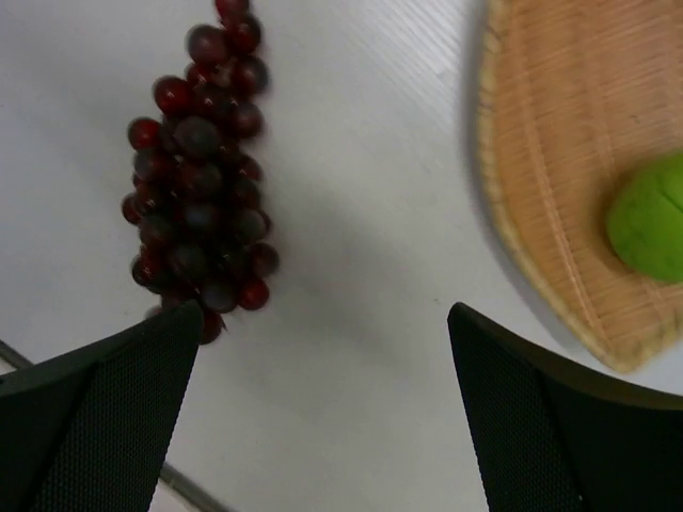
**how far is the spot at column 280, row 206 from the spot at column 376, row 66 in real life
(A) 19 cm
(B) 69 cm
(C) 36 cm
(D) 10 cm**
D

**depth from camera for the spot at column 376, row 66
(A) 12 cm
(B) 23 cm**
B

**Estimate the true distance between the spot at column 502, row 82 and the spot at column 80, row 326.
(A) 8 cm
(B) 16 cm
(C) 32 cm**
C

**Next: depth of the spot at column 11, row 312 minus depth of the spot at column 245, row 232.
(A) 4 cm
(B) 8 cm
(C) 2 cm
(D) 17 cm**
B

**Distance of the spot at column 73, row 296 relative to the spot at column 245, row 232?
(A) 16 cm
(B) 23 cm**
A

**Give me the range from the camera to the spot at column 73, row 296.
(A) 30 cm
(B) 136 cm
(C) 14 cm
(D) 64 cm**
A

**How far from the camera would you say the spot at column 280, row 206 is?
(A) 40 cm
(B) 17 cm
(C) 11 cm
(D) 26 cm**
D

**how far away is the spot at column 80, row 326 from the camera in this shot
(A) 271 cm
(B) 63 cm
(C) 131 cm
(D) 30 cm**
D

